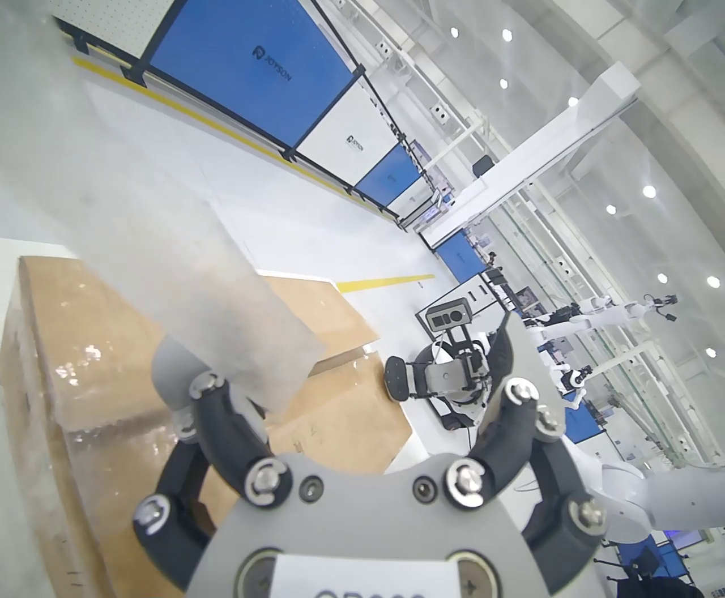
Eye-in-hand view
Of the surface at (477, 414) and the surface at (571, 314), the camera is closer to the surface at (477, 414).
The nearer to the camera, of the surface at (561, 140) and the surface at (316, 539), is the surface at (316, 539).
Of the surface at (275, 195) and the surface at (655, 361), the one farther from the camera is the surface at (655, 361).
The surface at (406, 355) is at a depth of 2.41 m.
